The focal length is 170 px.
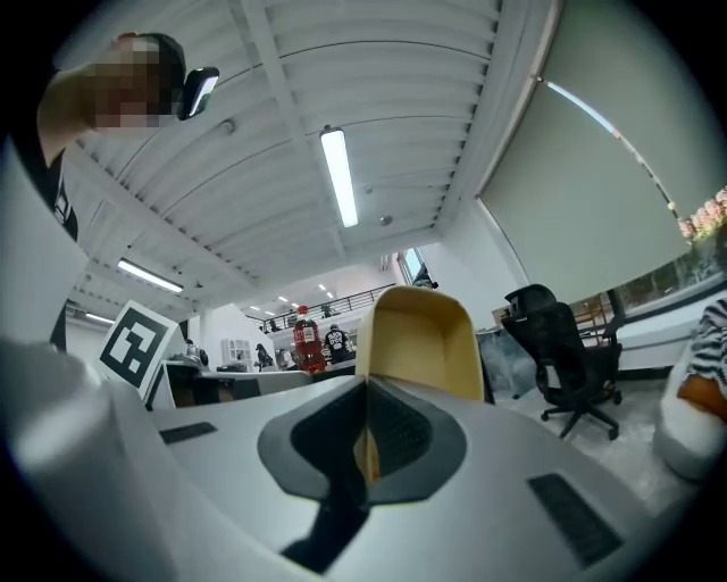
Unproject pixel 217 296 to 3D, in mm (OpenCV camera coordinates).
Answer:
(-3195, 130, 2984)

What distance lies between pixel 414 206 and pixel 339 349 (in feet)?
10.448

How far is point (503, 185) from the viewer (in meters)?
1.521

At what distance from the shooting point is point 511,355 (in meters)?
1.378

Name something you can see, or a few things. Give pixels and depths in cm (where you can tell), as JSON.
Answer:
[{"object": "black office chair", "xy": [561, 352]}, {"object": "bottle", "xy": [306, 339], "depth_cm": 36.2}]

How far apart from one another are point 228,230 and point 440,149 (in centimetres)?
282.3

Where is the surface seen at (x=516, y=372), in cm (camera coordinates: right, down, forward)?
(152.9, 84.3, 132.2)

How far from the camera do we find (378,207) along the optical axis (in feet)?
7.657

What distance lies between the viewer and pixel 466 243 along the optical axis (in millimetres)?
2415

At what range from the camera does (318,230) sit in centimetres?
230.8

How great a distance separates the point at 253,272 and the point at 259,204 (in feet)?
5.180

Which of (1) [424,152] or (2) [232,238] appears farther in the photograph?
(2) [232,238]

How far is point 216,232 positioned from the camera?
1.755 meters

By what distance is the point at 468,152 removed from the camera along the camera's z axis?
156.6 centimetres

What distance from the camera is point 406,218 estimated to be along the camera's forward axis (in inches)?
107.52

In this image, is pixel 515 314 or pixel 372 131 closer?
pixel 515 314

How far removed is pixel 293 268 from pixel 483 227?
316.1 cm

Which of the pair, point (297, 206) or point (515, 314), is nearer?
point (515, 314)
